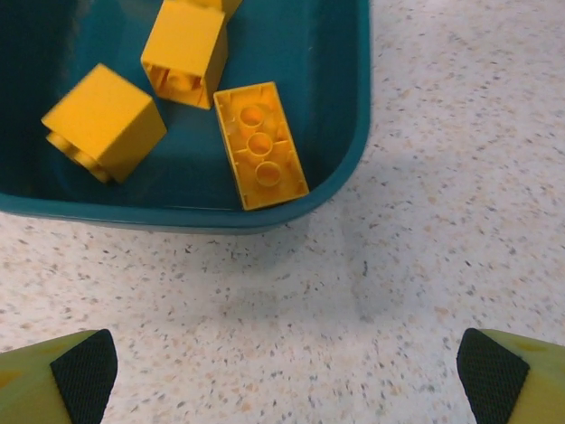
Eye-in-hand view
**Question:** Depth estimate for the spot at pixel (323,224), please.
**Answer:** 7.5 inches

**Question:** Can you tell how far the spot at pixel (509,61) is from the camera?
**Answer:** 9.3 inches

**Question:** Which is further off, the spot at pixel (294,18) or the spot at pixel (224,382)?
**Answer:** the spot at pixel (294,18)

